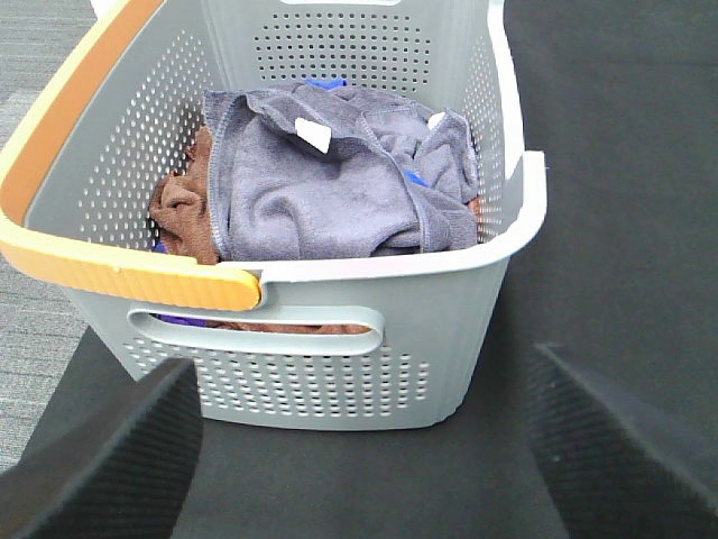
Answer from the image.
### In a top-bottom mirrored copy of this photo, which side shows the brown cloth at (181, 207), left or right?
Options: right | left
left

### After the wrist spins the camera 180 degrees about its viewing axis, where does the brown cloth at (181, 207) appear, right or left?
Options: right | left
right

